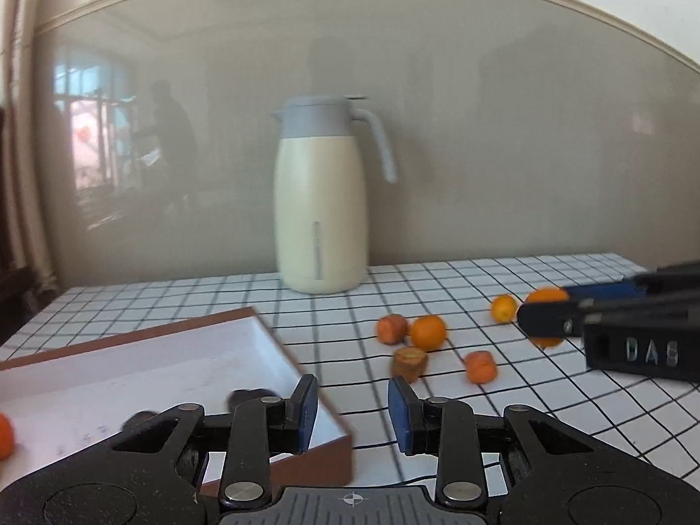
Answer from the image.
The Euclidean distance from the brown-edged white box at <64, 398> to the small orange at <429, 331> measures 37.5 cm.
A straight line from the cream thermos jug at <319, 183> to the black grid at <637, 403> would be 44.2 cm long.
The distance from the camera to the small orange at <429, 331> is 36.4 cm.
The brown-edged white box at <64, 398> and the cream thermos jug at <319, 183> differ in depth, and the closer of them is the brown-edged white box.
The small orange at <429, 331> is approximately 3.7 cm in width.
From where the picture was taken, the black grid at <637, 403> is about 26.0 cm away.
